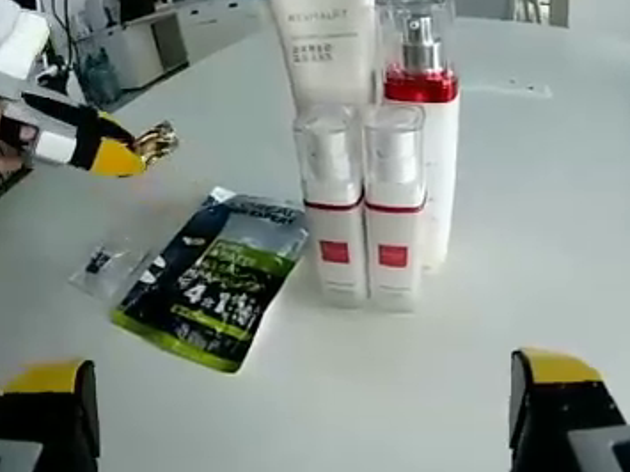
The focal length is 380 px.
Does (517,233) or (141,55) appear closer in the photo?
(517,233)

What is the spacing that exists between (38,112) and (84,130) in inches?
1.67

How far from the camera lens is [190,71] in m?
0.733

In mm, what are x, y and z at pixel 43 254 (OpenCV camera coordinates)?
(-280, 27, 313)

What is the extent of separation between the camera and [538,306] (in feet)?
0.666

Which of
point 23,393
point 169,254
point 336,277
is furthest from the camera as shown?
point 169,254

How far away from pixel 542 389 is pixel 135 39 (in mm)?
3855

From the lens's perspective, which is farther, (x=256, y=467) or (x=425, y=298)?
(x=425, y=298)

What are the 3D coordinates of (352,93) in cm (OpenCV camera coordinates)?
(2.0, -7.4, 18.4)

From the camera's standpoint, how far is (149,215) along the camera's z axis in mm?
337

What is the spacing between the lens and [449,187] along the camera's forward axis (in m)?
0.200

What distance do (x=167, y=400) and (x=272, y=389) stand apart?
63mm

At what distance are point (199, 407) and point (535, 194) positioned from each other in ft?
0.977

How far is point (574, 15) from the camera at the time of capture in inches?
66.39

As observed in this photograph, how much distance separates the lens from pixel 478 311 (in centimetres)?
21.0

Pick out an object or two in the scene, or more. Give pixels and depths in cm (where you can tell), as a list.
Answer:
- table [625,213]
- gold packet [158,141]: 30.8 cm
- red-collared pump bottle [423,153]
- small clear packet [98,258]
- white tube [325,34]: 16.9 cm

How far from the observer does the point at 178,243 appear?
0.291m

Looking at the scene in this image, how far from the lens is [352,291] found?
213 mm
